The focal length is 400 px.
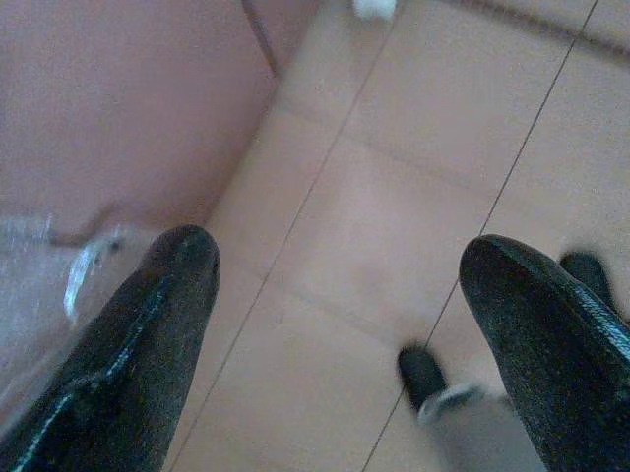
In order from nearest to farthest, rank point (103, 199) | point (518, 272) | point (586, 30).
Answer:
point (518, 272)
point (103, 199)
point (586, 30)

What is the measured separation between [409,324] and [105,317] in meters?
0.65

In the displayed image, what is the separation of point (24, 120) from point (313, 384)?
56.4 cm

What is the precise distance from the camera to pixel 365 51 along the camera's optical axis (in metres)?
0.72

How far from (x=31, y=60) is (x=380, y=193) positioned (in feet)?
1.69

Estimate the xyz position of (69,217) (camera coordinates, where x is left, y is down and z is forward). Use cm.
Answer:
(25.9, -1.7, 41.0)

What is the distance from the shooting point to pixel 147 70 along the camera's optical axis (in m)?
0.41

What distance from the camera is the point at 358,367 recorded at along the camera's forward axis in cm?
68.0

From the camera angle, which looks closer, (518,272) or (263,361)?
(518,272)

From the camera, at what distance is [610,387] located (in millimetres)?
57

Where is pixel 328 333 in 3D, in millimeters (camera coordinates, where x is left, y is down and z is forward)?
(-17, 174, 695)

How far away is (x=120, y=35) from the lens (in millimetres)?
367

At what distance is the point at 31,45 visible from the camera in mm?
305

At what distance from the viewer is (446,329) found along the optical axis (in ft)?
2.15

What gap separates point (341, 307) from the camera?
694 mm

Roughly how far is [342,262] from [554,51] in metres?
0.50

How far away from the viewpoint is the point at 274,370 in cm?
70.8

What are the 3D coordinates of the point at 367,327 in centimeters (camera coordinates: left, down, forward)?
(-8.5, 16.1, 68.2)

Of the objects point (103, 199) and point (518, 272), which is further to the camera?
point (103, 199)

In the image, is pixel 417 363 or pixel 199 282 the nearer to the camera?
pixel 199 282

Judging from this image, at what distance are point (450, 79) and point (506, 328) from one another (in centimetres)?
69.5

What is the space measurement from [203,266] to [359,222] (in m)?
0.62

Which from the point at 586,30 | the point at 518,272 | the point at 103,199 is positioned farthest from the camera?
the point at 586,30
